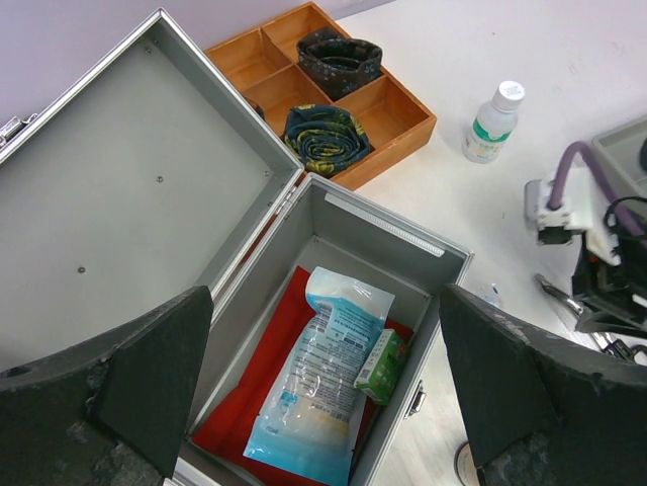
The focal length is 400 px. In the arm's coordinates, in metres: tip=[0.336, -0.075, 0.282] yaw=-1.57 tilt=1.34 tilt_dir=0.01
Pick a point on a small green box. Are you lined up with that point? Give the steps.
Small green box: pixel (376, 380)
Going straight down, the gripper lands at: (330, 372)
Offset right in the picture ≈ 0.039 m
Offset up in the picture ≈ -0.006 m
Picture right, in the arm's axes = (cos(yaw), sin(yaw)) = (cos(-1.57), sin(-1.57)) = (0.001, -1.000)
Picture up, in the arm's axes = (-sin(yaw), cos(yaw)) = (1.000, 0.001)
Move = offset right × picture right + offset up × picture up = 0.039 × (0.001, -1.000) + (-0.006) × (1.000, 0.001) = (-0.006, -0.039) m
New position = tip + move = (0.336, -0.075) + (-0.006, -0.039) = (0.330, -0.114) m
Length of the move = √((-0.006)² + (-0.039)²) = 0.039 m
Lined up (within 0.02 m)? 0.039 ≥ 0.02, so no
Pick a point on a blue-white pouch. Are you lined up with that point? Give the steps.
Blue-white pouch: pixel (306, 425)
Going straight down, the gripper lands at: (330, 372)
Offset right in the picture ≈ -0.020 m
Offset up in the picture ≈ -0.041 m
Picture right, in the arm's axes = (cos(yaw), sin(yaw)) = (cos(-1.57), sin(-1.57)) = (0.001, -1.000)
Picture up, in the arm's axes = (-sin(yaw), cos(yaw)) = (1.000, 0.001)
Move = offset right × picture right + offset up × picture up = -0.020 × (0.001, -1.000) + (-0.041) × (1.000, 0.001) = (-0.041, 0.020) m
New position = tip + move = (0.336, -0.075) + (-0.041, 0.020) = (0.295, -0.055) m
Length of the move = √((-0.041)² + 0.020²) = 0.046 m
Lined up (within 0.02 m)? 0.046 ≥ 0.02, so no
